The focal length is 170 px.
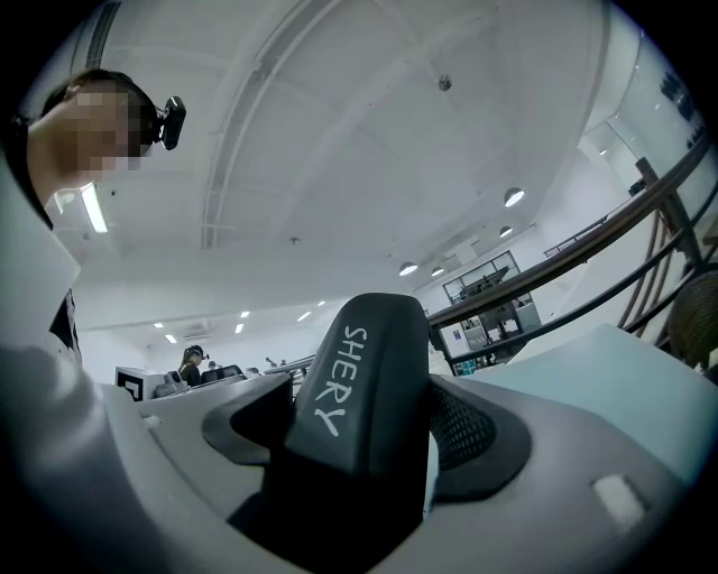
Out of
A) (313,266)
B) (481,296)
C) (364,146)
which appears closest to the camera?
(481,296)

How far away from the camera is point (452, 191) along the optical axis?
3738 millimetres

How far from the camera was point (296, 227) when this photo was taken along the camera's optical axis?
11.252 feet

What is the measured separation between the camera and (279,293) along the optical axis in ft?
11.279

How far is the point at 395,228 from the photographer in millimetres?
4635

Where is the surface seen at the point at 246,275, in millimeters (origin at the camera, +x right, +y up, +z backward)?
(-2196, 317, -2993)

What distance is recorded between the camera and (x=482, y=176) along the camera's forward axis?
3.282m

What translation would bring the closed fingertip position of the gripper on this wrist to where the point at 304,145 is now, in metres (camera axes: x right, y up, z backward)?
(-0.751, 2.146, -1.817)

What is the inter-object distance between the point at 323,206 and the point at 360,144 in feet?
4.597

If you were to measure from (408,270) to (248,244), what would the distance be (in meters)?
3.881

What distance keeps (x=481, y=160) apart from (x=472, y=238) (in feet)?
10.334

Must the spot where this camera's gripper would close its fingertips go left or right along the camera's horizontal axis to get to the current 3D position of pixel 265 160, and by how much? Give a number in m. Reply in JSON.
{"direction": "left", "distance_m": 1.313}

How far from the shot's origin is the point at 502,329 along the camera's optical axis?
6132 mm

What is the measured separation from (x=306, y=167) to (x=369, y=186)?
1349 millimetres

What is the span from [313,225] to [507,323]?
8516mm

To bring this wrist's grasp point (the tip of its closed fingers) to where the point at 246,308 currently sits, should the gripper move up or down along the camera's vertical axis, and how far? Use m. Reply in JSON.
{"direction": "down", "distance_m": 0.285}

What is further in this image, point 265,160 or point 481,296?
point 265,160

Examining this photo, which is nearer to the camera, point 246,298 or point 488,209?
point 246,298

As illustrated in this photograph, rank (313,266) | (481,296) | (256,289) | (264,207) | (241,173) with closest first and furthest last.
1. (481,296)
2. (241,173)
3. (264,207)
4. (256,289)
5. (313,266)

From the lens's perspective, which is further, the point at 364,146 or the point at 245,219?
the point at 245,219

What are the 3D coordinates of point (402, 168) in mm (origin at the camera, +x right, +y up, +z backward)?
(889, 2449, -2896)

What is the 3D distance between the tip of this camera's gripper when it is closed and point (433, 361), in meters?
0.447

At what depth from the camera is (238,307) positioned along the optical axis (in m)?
2.802

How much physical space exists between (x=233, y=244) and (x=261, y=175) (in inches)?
60.79

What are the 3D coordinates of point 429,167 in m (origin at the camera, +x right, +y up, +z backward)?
(1.516, 2.627, -2.972)

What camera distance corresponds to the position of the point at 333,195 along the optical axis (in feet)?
10.006

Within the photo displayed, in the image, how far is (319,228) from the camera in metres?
3.735
